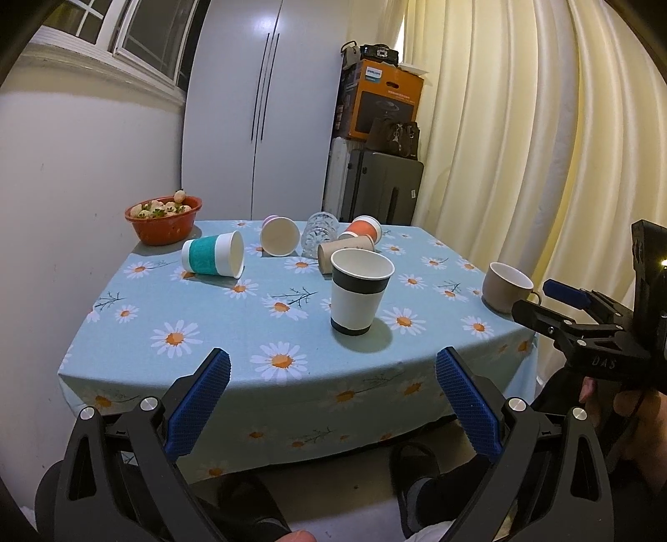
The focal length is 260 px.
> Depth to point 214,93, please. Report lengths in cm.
119.6cm
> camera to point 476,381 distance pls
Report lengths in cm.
7.9cm
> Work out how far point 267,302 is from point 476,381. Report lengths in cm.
31.4cm
